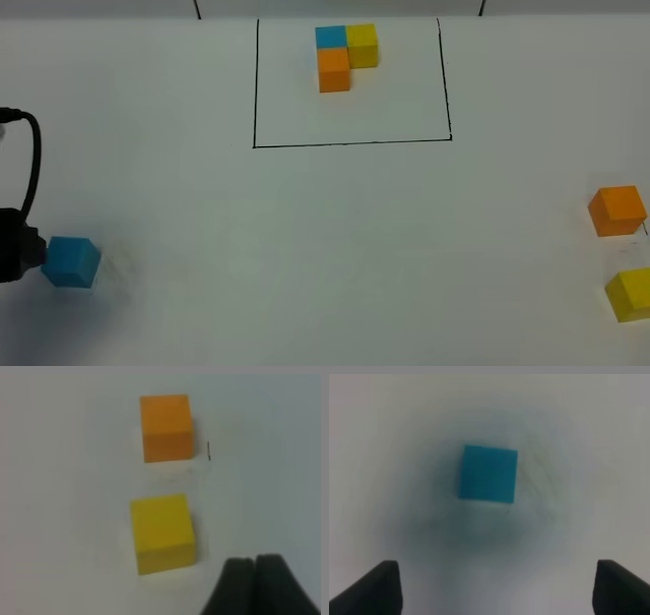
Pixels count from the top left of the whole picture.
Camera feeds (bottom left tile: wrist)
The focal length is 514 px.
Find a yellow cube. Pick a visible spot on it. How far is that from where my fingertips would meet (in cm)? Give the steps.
Where the fingertips would meet: pixel (243, 581), depth ≈ 12.0 cm
Yellow cube: pixel (161, 533), depth ≈ 36.1 cm
Ahead = object depth − fingertip depth = 36.1 − 12.0 = 24.1 cm
Right of the fingertips ≈ -5.2 cm
Down from the fingertips ≈ 2.6 cm
Distance = √(ahead² + right² + down²) = √(24.1² + (-5.2)² + 2.6²) = 24.8 cm
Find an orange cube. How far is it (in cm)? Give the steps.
Position in the image: (166, 427)
Edge pixels: (166, 396), (170, 461)
Size in the image = √((170 − 166)² + (461 − 396)²) = 65 px
True size ≈ 5.5 cm
Distance from the camera = focal length × true size / size in the image = 514 × 5.5 / 65 = 43.5 cm
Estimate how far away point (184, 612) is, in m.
0.37
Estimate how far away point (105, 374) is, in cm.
50.6
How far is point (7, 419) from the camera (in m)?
0.46
